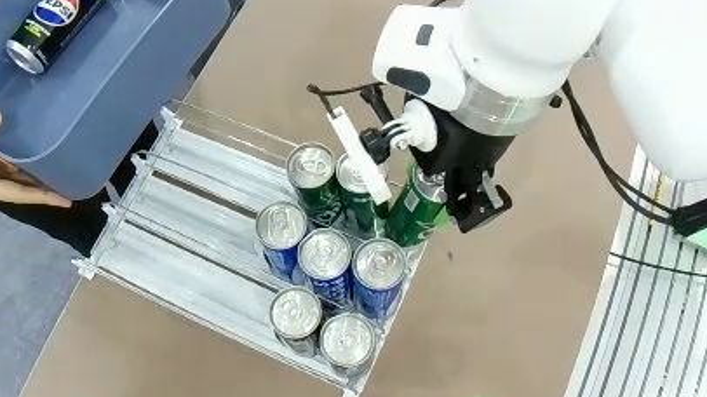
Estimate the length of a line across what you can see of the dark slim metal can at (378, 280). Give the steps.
Actual size ~ 4.6 cm
Edge pixels: (354, 276), (402, 284)
Size in the image = sqrt((402 - 354)**2 + (284 - 276)**2) = 49 px
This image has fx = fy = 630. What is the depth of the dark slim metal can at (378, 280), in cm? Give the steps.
Depth = focal length * actual size / size in the image = 630 * 4.6 / 49 = 59.1 cm
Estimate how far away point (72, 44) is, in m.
0.630
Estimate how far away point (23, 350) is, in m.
1.669
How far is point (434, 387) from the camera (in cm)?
68.0
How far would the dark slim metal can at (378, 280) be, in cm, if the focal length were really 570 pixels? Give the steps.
Depth = focal length * actual size / size in the image = 570 * 4.6 / 49 = 53.5 cm
